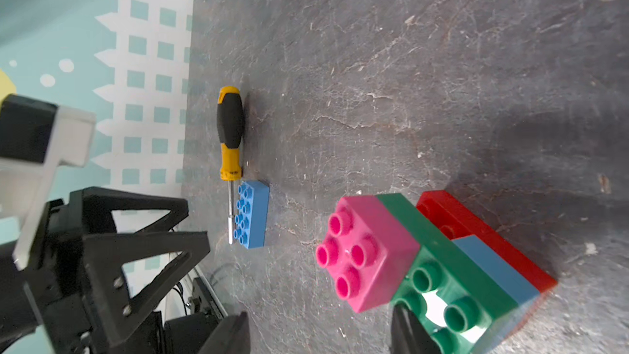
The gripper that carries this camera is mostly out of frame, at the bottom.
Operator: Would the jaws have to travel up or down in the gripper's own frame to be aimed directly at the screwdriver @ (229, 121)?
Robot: down
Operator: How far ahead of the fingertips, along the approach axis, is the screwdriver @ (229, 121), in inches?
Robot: 11.9
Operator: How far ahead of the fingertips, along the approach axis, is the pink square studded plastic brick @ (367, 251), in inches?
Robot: 1.2
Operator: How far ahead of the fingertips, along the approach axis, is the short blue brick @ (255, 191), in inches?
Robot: 9.0
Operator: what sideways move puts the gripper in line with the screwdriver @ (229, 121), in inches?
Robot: 4.1 to the left
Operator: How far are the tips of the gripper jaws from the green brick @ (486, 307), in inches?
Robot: 2.3
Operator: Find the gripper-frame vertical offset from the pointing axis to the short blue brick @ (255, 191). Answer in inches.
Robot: 3.8 down
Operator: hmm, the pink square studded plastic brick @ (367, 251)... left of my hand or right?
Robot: right
